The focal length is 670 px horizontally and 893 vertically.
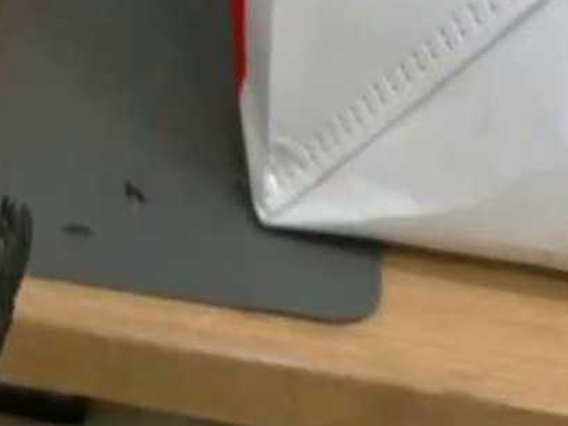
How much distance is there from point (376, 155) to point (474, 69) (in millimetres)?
41

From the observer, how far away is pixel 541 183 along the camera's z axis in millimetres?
228

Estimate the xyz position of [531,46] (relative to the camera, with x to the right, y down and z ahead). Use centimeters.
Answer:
(7.5, -3.8, 21.0)

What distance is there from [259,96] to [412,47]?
60 mm

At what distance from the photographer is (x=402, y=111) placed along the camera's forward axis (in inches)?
9.04

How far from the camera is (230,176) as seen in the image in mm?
293

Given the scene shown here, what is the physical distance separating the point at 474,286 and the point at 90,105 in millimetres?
193

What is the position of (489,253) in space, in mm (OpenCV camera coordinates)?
(74, 11, 246)

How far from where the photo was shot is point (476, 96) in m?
0.221

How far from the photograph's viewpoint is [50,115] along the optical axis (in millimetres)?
322

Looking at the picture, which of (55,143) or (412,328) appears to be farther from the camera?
(55,143)

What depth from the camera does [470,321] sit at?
0.777ft

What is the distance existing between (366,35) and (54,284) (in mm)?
129

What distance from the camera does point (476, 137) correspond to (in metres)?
0.227

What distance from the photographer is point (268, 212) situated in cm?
25.8

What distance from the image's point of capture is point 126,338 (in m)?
0.230

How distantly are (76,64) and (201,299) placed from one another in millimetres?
166

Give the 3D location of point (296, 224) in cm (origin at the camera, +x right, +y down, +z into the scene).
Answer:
(0.4, 0.4, 25.8)

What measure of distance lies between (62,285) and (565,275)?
186 millimetres

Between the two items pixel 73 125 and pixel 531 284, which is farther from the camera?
pixel 73 125
